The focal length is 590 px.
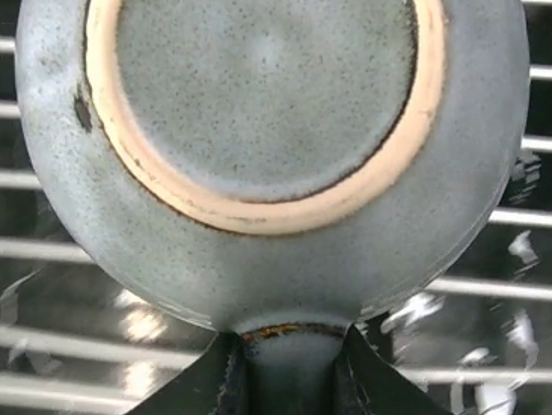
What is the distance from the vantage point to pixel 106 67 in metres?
0.09

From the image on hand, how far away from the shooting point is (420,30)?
0.09 metres

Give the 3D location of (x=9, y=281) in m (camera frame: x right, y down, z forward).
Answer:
(-0.112, 0.031, 0.250)

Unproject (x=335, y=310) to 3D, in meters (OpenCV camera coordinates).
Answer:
(0.010, 0.017, 0.098)

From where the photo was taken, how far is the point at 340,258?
0.09 metres

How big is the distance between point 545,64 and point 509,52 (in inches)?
6.19

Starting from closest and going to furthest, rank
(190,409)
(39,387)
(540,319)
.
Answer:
(190,409), (540,319), (39,387)

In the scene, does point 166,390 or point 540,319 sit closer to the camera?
point 166,390

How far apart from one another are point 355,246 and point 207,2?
4.2cm

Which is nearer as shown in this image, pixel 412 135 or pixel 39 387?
pixel 412 135

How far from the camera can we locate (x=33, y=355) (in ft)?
0.81

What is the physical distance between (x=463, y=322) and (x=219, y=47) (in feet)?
0.58

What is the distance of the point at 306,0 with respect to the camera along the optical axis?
0.09 meters

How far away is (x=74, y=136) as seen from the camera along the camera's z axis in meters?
0.09

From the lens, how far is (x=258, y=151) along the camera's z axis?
8.7cm

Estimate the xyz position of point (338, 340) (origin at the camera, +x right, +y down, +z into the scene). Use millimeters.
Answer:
(11, 23, 102)

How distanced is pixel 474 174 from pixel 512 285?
0.496 ft

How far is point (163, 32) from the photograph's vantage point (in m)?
0.09

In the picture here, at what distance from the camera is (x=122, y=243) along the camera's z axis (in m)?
0.09

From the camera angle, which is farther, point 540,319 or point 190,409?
point 540,319

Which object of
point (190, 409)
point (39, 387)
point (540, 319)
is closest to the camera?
point (190, 409)

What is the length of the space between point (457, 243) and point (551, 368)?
0.516ft

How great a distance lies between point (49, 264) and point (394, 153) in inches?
7.84
